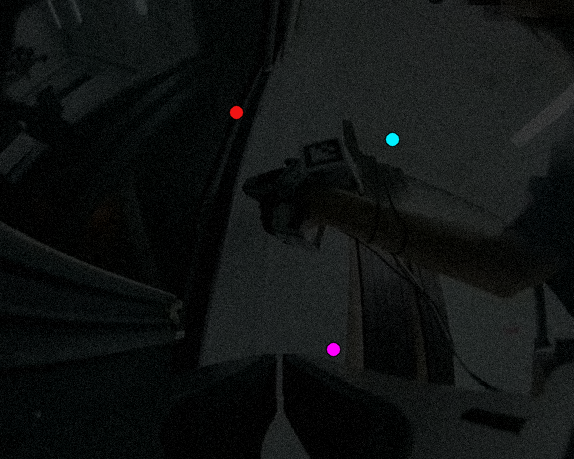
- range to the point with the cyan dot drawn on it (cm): 188
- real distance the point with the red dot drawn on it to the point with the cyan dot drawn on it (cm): 200
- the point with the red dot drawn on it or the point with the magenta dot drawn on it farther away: point with the red dot drawn on it
